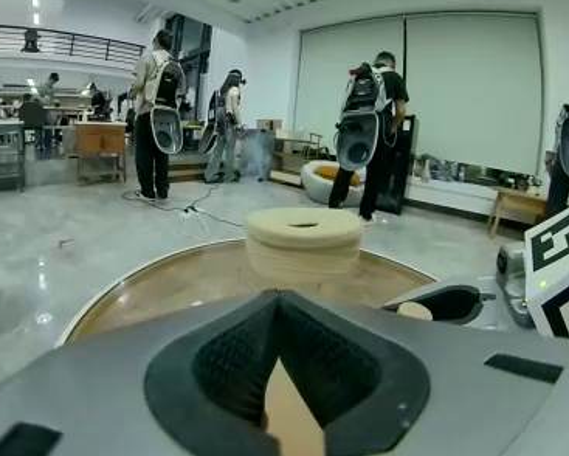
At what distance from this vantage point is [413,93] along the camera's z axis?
2.65 metres

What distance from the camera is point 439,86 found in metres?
2.42

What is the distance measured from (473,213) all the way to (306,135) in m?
2.69

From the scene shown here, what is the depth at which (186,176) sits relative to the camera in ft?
9.94

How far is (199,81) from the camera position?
4.66m

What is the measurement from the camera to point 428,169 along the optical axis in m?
2.71

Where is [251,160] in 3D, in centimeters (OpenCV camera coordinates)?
(-53.4, -109.8, 367.7)

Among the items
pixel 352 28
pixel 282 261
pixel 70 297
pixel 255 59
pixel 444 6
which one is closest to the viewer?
pixel 282 261

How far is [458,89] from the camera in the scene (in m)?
2.29

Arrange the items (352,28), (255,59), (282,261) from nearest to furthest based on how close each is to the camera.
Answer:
(282,261) < (352,28) < (255,59)

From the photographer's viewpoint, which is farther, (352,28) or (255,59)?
(255,59)

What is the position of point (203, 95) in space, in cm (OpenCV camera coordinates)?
(-190.0, -305.6, 468.5)

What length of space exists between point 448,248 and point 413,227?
0.47m

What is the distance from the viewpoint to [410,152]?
7.635ft

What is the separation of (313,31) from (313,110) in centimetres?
145.1

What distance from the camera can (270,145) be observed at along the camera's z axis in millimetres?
3504

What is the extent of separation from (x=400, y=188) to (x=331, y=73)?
7.390 ft

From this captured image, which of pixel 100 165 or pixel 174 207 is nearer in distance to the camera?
pixel 174 207

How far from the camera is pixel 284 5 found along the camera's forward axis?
9.955 feet

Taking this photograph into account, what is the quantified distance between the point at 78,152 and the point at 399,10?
4.75 meters

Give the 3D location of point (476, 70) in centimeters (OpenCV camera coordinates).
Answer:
(250.7, -185.6, 205.8)

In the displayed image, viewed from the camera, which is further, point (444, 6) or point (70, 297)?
point (444, 6)

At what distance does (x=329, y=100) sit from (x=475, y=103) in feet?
7.07
